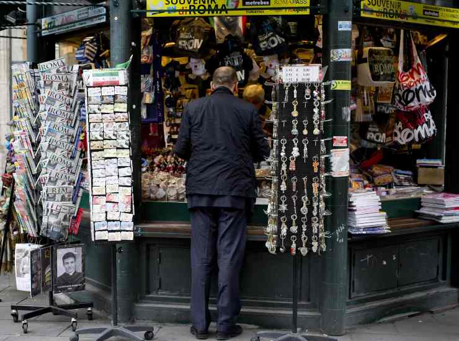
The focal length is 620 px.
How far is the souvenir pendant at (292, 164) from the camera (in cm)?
437.9
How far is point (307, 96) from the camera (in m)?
4.371
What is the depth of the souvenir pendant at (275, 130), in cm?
441.4
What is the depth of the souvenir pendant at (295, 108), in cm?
437.9
